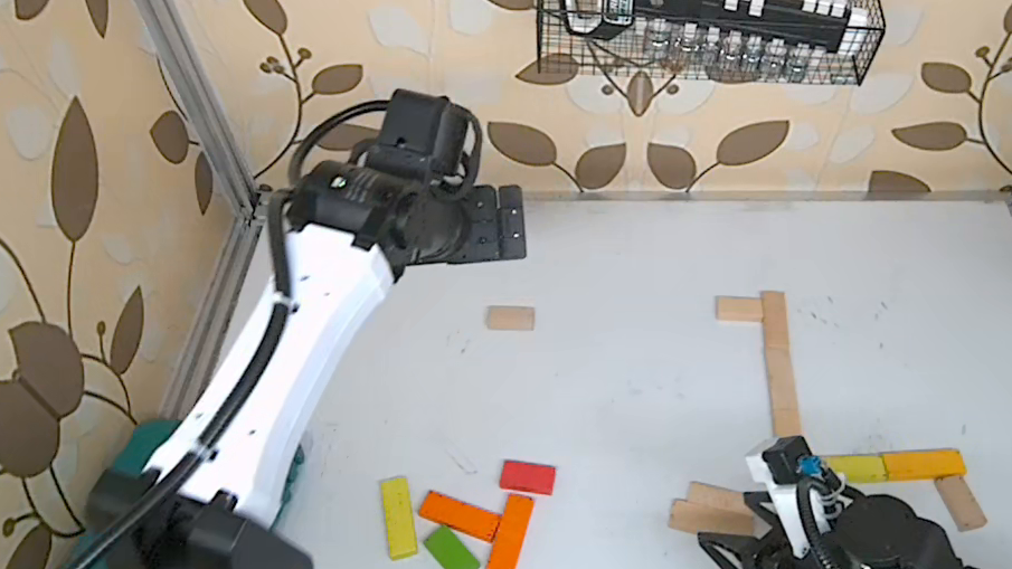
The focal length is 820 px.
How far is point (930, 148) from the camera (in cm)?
119.6
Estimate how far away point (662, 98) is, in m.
1.13
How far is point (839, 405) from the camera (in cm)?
100.7
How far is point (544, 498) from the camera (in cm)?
92.9
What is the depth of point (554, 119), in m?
1.15
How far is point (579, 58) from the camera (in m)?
1.11
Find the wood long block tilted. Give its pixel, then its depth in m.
(776, 333), 1.072 m
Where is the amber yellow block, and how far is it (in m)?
(909, 464), 0.937 m
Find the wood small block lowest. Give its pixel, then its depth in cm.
(957, 495), 92.5 cm
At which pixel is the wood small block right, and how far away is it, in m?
(730, 310), 1.089 m
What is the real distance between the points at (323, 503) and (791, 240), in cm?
73.0
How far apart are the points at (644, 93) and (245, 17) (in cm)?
52.2
